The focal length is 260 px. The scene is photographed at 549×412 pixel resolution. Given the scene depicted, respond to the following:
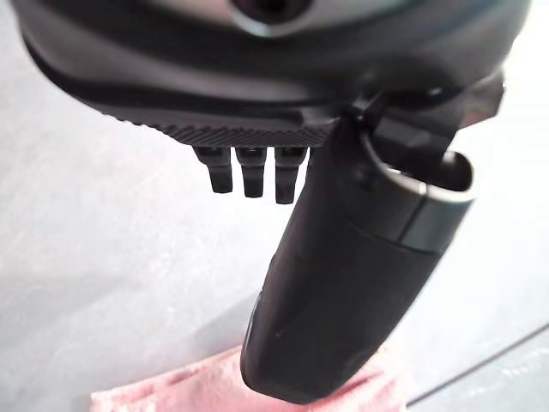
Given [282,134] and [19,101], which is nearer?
[282,134]

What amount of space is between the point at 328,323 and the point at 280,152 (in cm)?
8.7

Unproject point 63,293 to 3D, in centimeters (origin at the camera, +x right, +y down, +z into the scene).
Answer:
(-27.3, 10.1, 33.4)

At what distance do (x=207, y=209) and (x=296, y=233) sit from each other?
13.34 inches

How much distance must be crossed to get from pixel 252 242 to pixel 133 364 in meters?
0.22

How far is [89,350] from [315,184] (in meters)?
0.41

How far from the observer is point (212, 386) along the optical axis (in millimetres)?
290

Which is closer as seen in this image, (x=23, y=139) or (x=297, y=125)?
(x=297, y=125)

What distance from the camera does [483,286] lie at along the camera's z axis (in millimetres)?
419

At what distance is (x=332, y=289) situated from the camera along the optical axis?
2.42 inches

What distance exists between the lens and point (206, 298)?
0.37 metres

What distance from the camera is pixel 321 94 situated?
0.05 meters

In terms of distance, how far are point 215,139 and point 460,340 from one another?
1.591 ft

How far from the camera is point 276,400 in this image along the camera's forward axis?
0.30 m

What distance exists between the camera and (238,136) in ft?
0.27

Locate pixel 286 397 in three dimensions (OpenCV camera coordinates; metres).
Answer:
(0.004, 0.064, 0.091)

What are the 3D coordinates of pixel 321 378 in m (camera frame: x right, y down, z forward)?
(0.014, 0.050, 0.079)

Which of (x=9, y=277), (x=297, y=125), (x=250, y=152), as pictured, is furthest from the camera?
(x=9, y=277)

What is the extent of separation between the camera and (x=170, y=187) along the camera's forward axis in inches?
14.95

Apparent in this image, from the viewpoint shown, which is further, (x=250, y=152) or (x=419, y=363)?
(x=419, y=363)

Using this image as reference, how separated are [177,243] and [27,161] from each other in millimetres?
225

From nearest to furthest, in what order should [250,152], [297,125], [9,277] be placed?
[297,125]
[250,152]
[9,277]

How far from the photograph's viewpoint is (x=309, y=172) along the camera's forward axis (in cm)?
6.9
